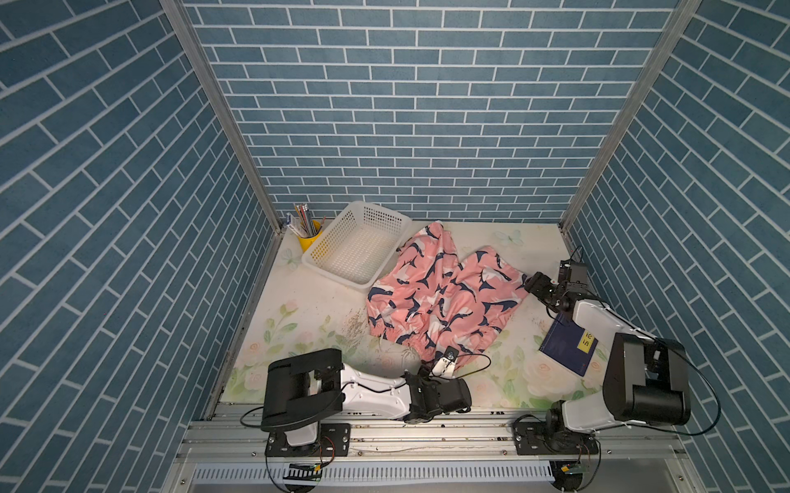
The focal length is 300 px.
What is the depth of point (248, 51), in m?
0.79
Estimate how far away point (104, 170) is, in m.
0.55
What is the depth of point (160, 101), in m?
0.69
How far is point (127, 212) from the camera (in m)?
0.60
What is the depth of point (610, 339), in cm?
52.9
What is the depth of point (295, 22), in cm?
74.2
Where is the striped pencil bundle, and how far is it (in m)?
(310, 228), 1.069 m
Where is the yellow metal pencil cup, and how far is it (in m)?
(305, 242), 1.064 m
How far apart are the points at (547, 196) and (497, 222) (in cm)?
21.1
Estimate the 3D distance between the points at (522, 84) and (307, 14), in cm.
58.5
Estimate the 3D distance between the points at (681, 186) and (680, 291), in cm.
25.9
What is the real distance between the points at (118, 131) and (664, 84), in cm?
126.4
